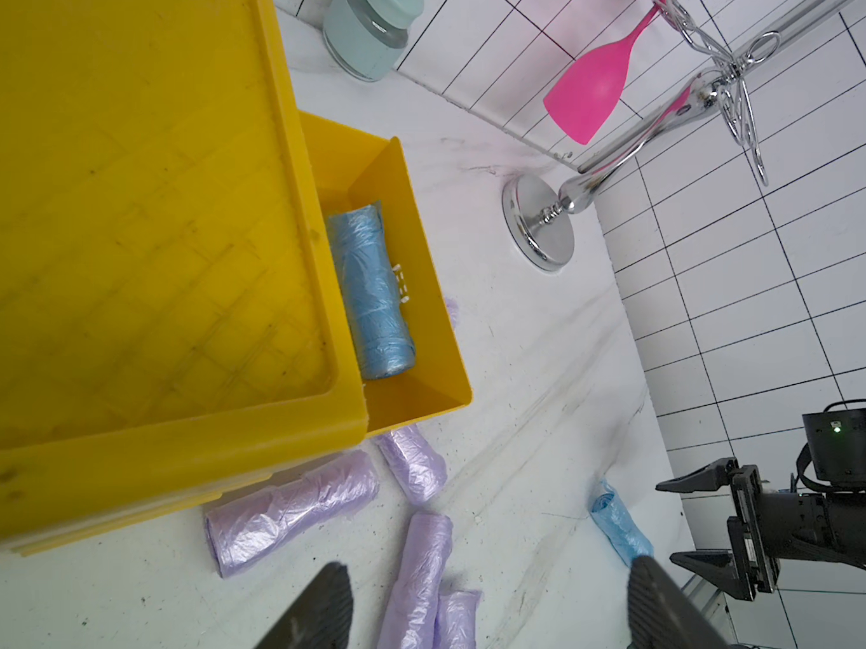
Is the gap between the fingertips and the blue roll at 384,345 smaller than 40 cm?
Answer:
yes
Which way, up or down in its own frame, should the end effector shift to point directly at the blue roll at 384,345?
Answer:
down
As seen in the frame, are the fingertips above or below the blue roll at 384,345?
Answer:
below
